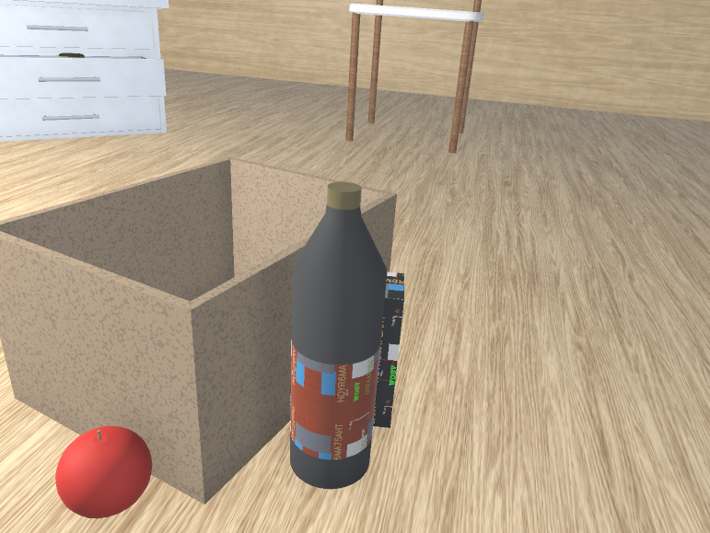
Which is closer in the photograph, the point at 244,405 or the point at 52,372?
the point at 244,405

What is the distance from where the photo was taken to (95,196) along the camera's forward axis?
0.697 meters

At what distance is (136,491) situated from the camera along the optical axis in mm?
520

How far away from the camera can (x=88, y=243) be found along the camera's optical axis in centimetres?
70.2

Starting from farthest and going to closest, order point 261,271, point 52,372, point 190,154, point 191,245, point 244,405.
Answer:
point 190,154 > point 191,245 > point 52,372 > point 244,405 > point 261,271

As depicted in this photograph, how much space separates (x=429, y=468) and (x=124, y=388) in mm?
330

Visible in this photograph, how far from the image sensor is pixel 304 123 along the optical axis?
90.61 inches

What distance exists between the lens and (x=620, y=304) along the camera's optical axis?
999mm

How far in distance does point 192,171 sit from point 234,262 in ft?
0.653

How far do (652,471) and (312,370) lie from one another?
0.412 meters

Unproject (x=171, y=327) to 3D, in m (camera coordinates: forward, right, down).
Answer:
(0.481, -0.157, 0.052)

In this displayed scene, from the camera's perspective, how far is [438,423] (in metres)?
0.682

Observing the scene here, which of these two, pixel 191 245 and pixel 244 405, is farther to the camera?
pixel 191 245

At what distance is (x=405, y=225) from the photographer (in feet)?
4.262

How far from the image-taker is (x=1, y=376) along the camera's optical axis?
2.344ft

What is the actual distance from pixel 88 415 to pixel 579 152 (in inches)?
78.64

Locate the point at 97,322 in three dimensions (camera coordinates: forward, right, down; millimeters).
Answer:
(535, -245, 53)
